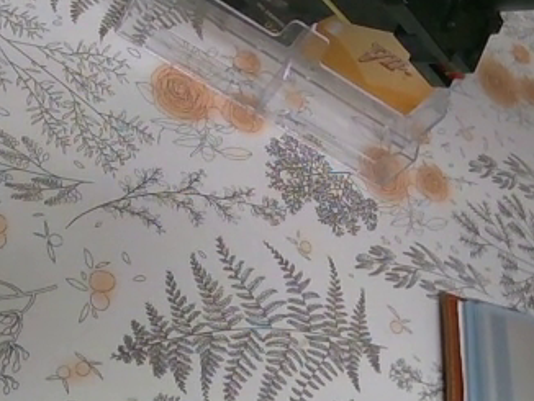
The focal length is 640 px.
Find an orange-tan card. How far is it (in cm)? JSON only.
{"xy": [384, 63], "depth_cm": 38.7}
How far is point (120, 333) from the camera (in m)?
0.308
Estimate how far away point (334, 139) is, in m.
0.416
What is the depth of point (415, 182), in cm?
43.3
